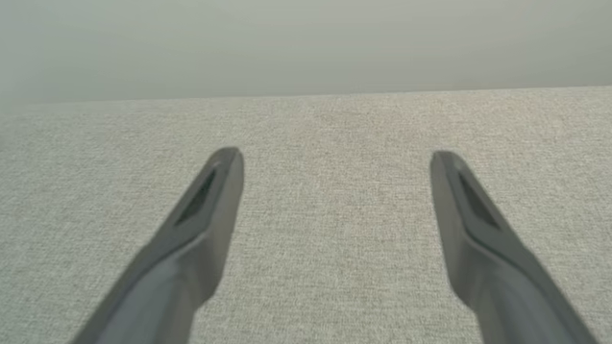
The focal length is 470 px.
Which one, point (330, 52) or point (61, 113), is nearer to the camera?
point (61, 113)

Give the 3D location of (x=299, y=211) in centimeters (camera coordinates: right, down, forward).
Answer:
(-0.4, 2.4, 29.8)

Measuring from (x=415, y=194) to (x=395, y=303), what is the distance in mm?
83

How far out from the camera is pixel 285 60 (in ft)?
2.132

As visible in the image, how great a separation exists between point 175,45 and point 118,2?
0.319 ft

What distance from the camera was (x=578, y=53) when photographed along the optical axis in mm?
555

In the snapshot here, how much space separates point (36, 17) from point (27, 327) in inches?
24.09

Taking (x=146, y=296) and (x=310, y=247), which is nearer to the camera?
(x=146, y=296)

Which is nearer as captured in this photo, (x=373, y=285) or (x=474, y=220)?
(x=474, y=220)

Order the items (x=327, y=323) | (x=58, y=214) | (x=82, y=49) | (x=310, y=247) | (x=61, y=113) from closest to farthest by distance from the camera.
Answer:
(x=327, y=323) → (x=310, y=247) → (x=58, y=214) → (x=61, y=113) → (x=82, y=49)

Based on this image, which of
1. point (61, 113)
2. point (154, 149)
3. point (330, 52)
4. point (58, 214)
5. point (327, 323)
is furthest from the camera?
point (330, 52)

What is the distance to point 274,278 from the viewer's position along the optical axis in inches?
10.19

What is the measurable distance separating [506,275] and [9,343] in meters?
0.255

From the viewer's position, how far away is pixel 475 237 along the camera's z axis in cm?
8.2

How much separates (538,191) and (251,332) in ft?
0.625

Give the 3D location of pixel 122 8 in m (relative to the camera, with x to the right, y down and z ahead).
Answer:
(-0.262, -0.233, 0.658)

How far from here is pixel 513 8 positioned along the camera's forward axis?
54.0cm

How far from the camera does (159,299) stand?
75 mm

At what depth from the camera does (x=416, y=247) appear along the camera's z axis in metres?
0.266

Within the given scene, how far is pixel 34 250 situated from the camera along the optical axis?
295mm

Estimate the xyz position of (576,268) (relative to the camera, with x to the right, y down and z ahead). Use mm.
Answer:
(139, 50, 244)

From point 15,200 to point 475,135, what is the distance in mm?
334

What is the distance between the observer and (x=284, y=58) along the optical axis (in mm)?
648
